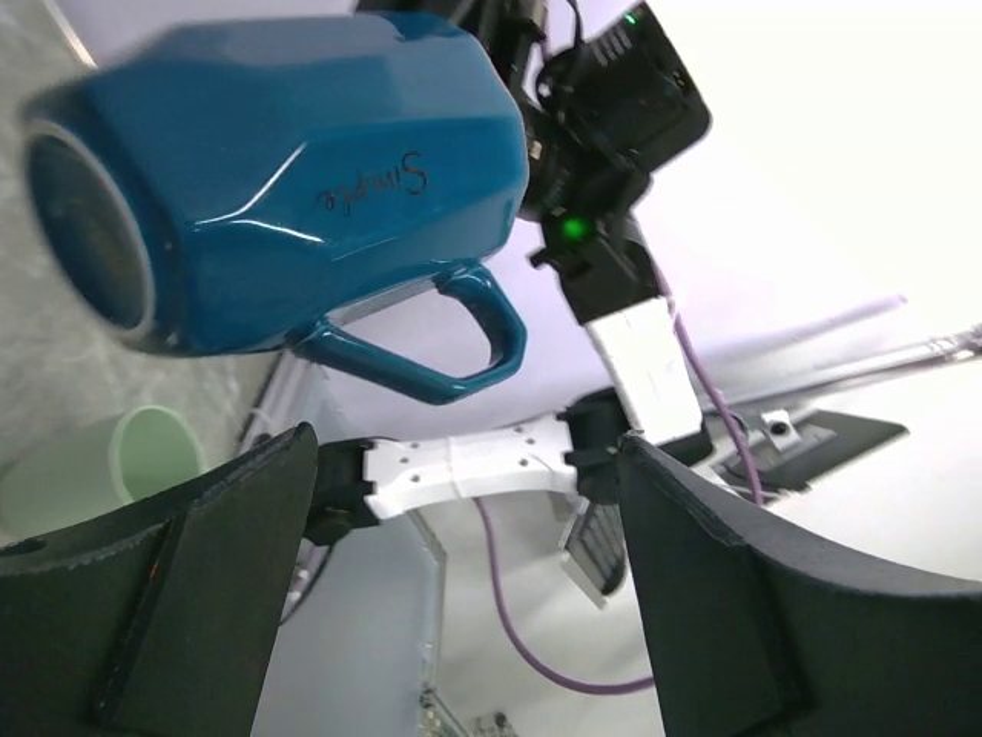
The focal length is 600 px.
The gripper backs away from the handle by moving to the right.
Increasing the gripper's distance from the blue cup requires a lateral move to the right.
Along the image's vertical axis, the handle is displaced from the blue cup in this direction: down.
